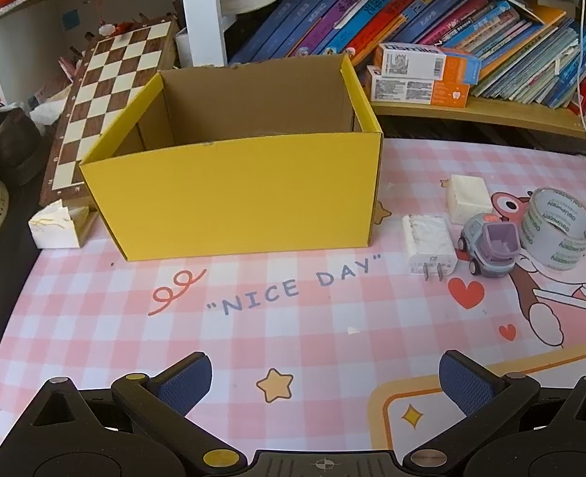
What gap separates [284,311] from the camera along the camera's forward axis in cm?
27.5

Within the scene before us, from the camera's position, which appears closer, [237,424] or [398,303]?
[237,424]

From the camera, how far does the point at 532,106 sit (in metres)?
0.480

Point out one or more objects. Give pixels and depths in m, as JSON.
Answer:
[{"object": "box", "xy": [240, 207], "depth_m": 0.280}]

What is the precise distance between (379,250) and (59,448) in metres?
0.294

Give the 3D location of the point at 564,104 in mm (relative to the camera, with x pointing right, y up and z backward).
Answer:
(499, 270, -487)

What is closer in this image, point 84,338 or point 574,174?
point 84,338

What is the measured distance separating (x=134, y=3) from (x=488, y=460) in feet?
2.652

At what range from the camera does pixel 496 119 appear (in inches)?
17.49

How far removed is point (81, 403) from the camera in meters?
0.071

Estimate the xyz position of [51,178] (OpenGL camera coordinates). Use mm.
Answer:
(-300, 80, -360)

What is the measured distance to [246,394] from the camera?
0.748ft

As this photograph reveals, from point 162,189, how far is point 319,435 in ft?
0.700

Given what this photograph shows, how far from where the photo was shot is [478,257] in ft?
0.911

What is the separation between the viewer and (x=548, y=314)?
24.8 cm

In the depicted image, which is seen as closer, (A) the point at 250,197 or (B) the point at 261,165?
(B) the point at 261,165

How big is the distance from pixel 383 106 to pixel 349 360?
0.348m

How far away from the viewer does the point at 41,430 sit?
0.057 meters
